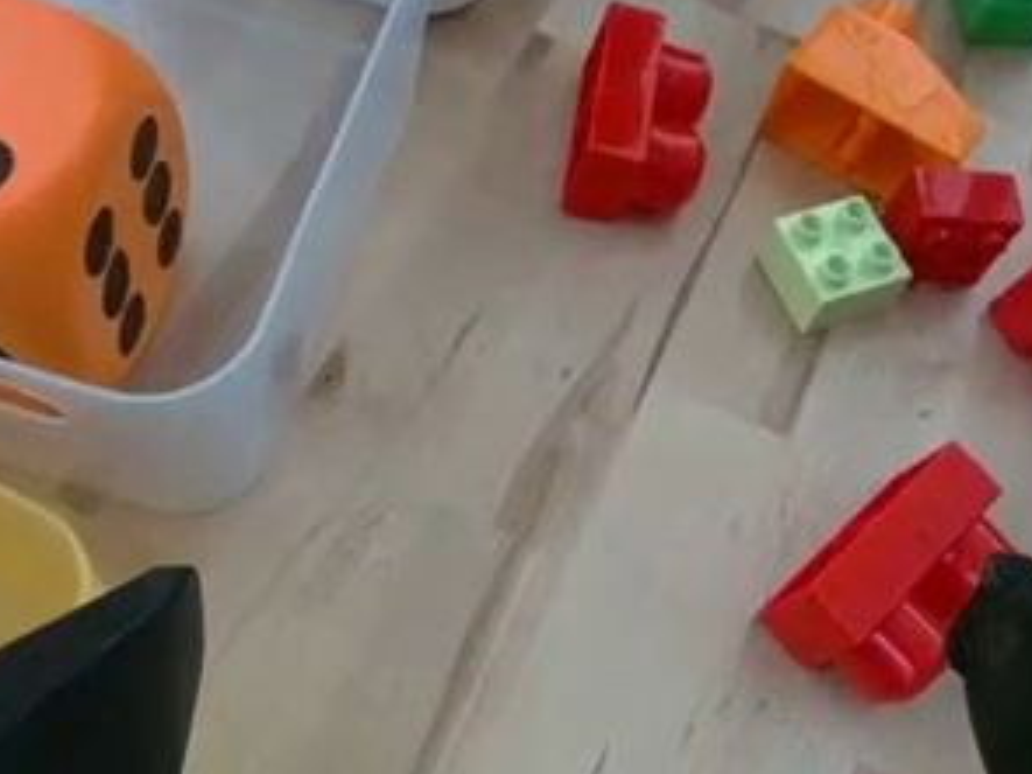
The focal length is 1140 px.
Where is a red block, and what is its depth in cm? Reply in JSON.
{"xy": [648, 82], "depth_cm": 34.8}
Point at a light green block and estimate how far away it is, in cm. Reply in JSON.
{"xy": [834, 264], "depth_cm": 33.6}
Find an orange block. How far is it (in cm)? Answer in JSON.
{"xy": [872, 117], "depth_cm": 35.2}
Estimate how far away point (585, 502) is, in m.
0.317
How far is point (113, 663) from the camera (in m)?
0.086
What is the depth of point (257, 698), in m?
0.286
